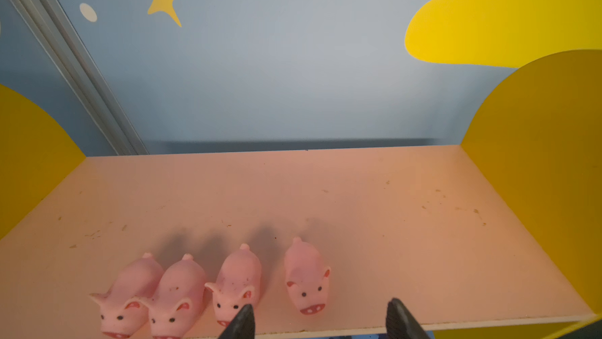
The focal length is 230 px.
Prompt: my fingertips and the small pink soft-plastic pig located at (124, 314), less than 94mm apart? Return a boolean.
Response: False

